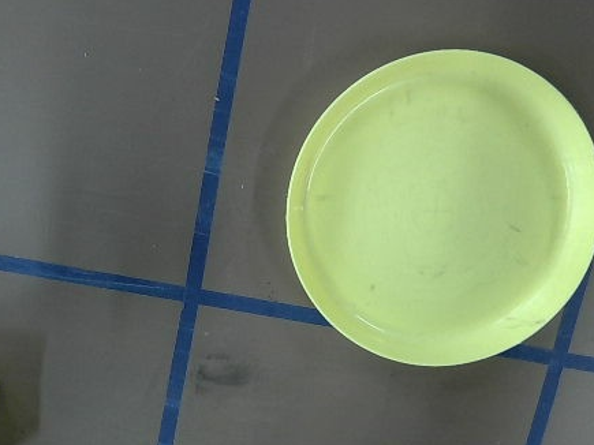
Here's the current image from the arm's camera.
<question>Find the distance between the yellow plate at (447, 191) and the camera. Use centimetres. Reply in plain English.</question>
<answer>The yellow plate at (447, 191) sits about 37.9 cm away.</answer>
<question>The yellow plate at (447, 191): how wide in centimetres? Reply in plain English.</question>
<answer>Roughly 18.5 cm.</answer>
